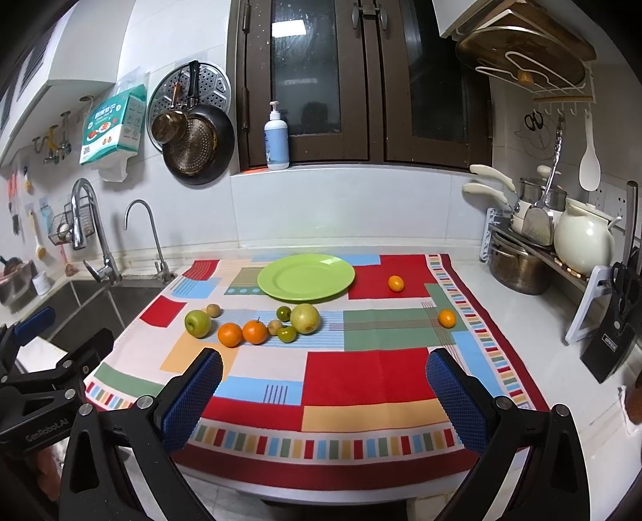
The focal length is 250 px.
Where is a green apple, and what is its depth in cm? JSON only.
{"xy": [197, 321], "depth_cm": 37.5}
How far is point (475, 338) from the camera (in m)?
0.361
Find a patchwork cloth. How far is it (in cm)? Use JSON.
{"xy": [340, 407], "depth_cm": 27.4}
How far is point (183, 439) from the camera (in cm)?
6.3
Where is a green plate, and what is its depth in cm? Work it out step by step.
Position in the image: (306, 275)
Endpoints: (257, 279), (354, 275)
Apparent size = √((354 - 257)² + (279 - 275)²) = 97 px
Actual size ≈ 21.7 cm
Depth = focal length × actual size / apparent size = 250 × 21.7 / 97 = 55.9 cm
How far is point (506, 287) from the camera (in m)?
0.501
